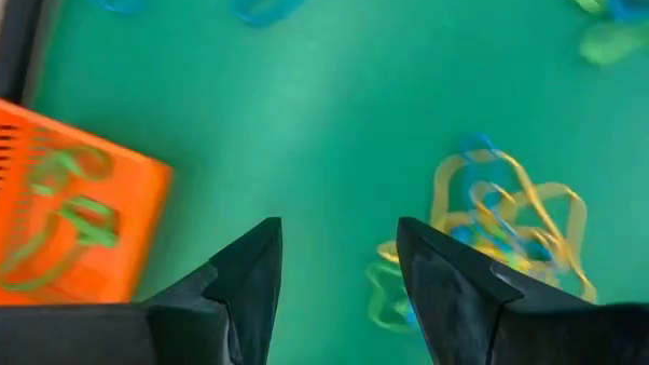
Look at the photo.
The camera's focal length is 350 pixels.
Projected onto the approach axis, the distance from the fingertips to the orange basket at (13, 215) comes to 12 centimetres.
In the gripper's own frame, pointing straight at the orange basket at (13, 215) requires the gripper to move down.
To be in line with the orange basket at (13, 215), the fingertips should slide 22 centimetres left.
